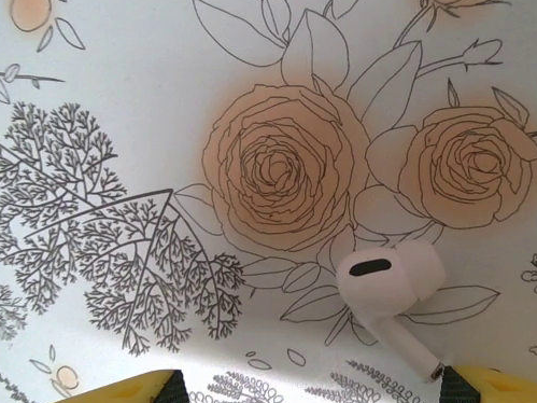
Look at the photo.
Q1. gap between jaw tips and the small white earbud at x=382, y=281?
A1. My estimate: 2.8 centimeters.

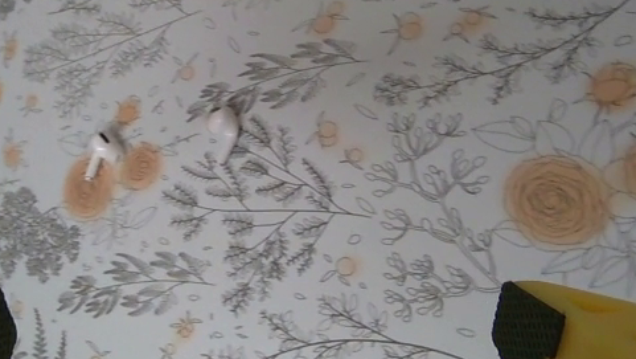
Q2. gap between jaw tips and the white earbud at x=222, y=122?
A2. My estimate: 19.7 centimeters.

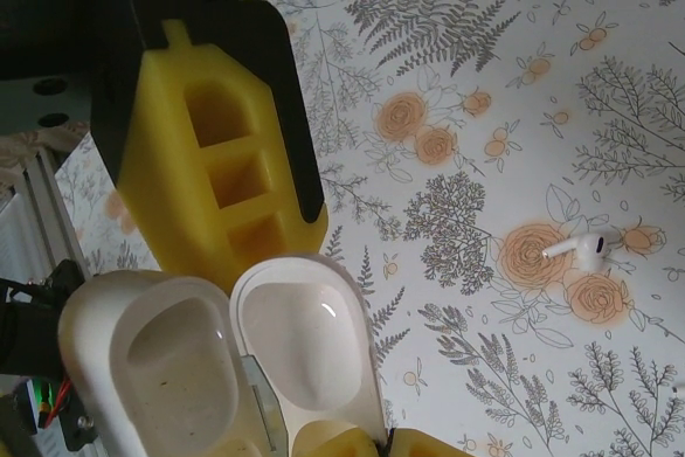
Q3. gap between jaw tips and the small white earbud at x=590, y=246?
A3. My estimate: 19.0 centimeters.

